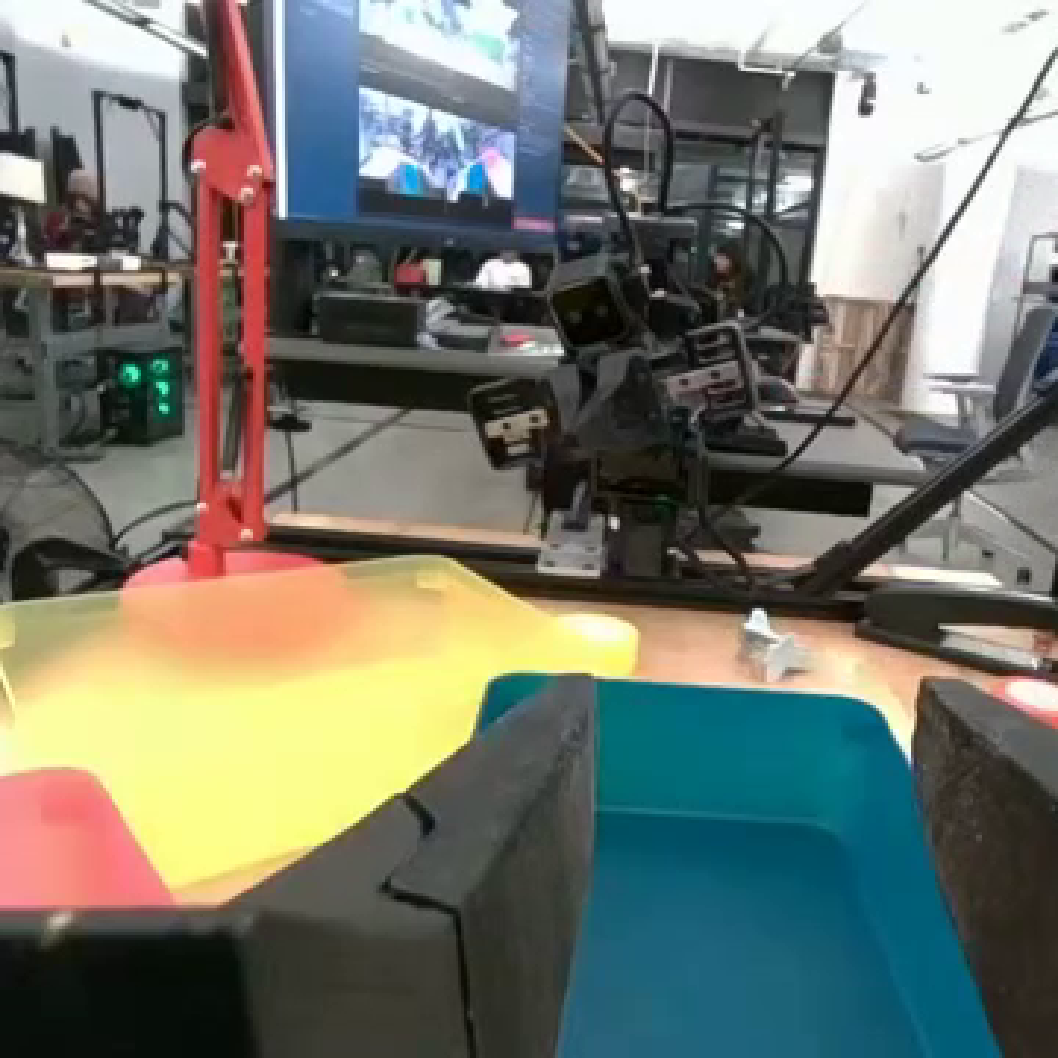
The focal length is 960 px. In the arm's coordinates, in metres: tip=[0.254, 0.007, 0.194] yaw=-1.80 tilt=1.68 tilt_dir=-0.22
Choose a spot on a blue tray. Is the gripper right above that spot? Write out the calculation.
Blue tray: at (765, 927)
Going straight down, the gripper lands: below the picture
Gap right in the picture ~ 0.049 m
Gap up in the picture ~ 0.247 m
Picture right, in the arm's axes = (cos(yaw), sin(yaw)) = (cos(-1.80), sin(-1.80)) = (-0.227, -0.974)
Picture up, in the arm's axes = (-sin(yaw), cos(yaw)) = (0.974, -0.227)
Move = gap right * picture right + gap up * picture up = 0.049 * (-0.227, -0.974) + 0.247 * (0.974, -0.227) = (0.229, -0.104) m
New position = tip + move = (0.254, 0.007) + (0.229, -0.104) = (0.483, -0.097) m
Distance to move = sqrt(0.229**2 + (-0.104)**2) = 0.252 m
Lined up (within 0.02 m)? 0.252 >= 0.02, so no
